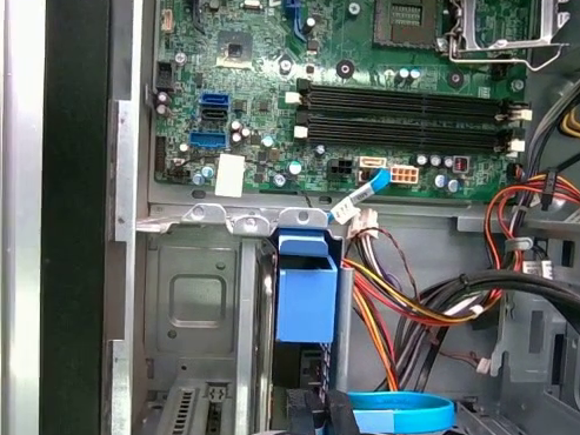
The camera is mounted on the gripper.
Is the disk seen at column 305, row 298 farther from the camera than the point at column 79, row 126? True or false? True
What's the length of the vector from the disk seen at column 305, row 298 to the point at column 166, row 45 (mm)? Approximately 204 mm
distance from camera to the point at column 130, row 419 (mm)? Approximately 150 mm
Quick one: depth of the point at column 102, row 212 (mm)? Approximately 141 mm
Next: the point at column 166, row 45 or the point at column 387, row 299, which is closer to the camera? The point at column 387, row 299
